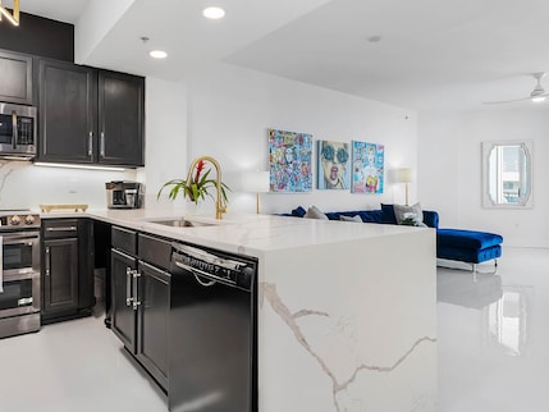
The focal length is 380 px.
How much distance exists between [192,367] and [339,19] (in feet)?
11.0

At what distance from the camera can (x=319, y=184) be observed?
241 inches

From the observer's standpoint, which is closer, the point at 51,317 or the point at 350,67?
the point at 51,317

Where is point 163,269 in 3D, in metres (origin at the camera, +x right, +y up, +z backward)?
(-0.60, -0.34, -2.01)

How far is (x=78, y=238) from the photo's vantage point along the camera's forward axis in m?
3.19

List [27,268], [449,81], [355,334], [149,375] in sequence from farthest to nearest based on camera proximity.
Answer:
[449,81] > [27,268] > [149,375] > [355,334]

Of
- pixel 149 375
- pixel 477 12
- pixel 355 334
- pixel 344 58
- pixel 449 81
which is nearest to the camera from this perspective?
pixel 355 334

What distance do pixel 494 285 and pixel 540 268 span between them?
71.3 inches

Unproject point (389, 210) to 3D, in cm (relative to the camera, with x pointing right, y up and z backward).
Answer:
(190, -6, -678)

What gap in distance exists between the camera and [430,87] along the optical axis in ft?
21.0

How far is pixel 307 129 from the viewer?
5.98 meters

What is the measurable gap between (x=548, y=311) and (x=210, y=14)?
4.05 m

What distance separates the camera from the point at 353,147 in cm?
676

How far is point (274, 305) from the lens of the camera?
1.36 metres

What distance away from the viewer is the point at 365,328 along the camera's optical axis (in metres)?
1.70

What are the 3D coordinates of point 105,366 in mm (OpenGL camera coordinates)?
(-1116, -1053, -2441)

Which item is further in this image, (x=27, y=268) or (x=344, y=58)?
(x=344, y=58)

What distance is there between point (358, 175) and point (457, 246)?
1.90 meters

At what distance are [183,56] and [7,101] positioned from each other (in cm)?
160

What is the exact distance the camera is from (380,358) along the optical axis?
177 cm

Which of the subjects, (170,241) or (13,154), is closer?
(170,241)

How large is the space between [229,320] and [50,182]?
118 inches

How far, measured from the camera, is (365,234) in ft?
5.90
